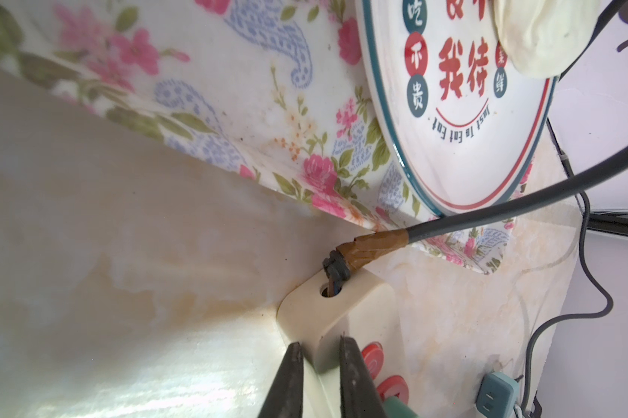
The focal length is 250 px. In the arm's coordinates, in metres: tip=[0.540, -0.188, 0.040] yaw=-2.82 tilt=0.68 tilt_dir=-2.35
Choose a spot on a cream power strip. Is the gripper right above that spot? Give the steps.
Cream power strip: pixel (348, 311)
Where the gripper would land: (317, 358)
Offset right in the image ~ 0.011 m
Offset up in the image ~ 0.016 m
Image right, in the arm's axes = (cos(yaw), sin(yaw)) = (cos(-2.82), sin(-2.82)) = (-0.949, -0.316)
Image up, in the arm's axes = (-sin(yaw), cos(yaw)) = (0.316, -0.949)
Move = offset right * image right + offset up * image up = 0.011 * (-0.949, -0.316) + 0.016 * (0.316, -0.949) = (-0.005, -0.019) m
Target = tip + move = (0.540, -0.188) + (-0.005, -0.019) = (0.535, -0.207) m
Distance to move = sqrt((-0.005)**2 + (-0.019)**2) = 0.01965 m
Lined up (within 0.02 m)? 0.01965 < 0.02, so yes
